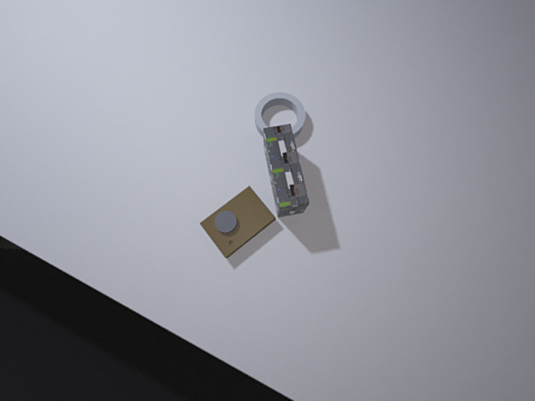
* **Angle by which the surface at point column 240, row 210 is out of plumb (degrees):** 90
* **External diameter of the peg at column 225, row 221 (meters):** 0.040
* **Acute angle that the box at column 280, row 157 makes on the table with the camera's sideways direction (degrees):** 79
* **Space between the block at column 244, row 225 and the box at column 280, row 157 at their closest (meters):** 0.006
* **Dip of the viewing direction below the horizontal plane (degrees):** 75
